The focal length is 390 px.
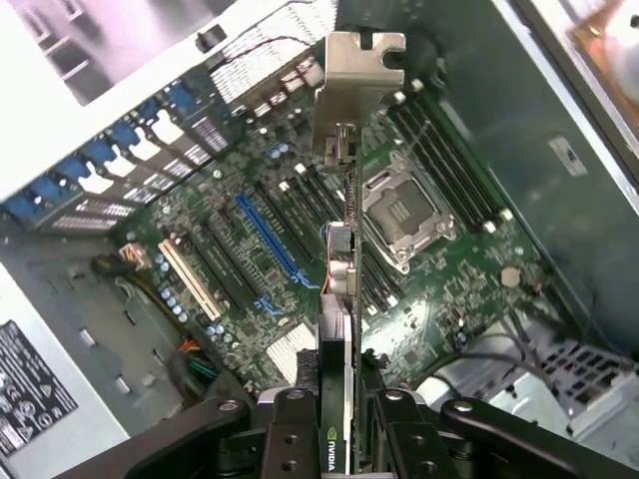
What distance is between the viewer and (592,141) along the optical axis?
23.2 cm

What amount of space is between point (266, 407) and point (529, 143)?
10.92 inches

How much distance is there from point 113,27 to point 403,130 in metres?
0.302

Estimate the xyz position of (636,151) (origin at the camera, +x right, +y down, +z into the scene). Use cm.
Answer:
(18.9, -5.5, 23.1)

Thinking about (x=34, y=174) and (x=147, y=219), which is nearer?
(x=34, y=174)

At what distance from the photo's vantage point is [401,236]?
0.374 m

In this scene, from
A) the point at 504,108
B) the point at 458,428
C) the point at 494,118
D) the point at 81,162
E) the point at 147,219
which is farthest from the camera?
the point at 147,219

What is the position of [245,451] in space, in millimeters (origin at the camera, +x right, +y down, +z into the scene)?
(-18, 50, 95)

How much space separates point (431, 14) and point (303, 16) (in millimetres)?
100

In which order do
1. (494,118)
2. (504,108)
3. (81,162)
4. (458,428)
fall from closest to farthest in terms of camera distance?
(458,428) < (81,162) < (504,108) < (494,118)

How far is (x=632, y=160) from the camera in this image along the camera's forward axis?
0.231 metres

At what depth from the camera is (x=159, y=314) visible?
1.184 feet

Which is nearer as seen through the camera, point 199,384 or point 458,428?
point 458,428

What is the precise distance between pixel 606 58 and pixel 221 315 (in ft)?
1.516

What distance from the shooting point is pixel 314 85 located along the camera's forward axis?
1.144ft

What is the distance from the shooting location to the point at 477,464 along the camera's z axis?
0.094 metres

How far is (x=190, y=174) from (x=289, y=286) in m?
0.141

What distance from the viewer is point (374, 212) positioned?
0.374 m

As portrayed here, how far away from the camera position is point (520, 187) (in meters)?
0.345

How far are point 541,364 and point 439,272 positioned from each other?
0.455 feet

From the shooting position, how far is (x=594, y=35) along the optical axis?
0.396 meters

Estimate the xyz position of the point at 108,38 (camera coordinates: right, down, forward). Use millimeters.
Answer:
(-207, -202, 382)

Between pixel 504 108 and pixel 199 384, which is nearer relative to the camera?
pixel 504 108
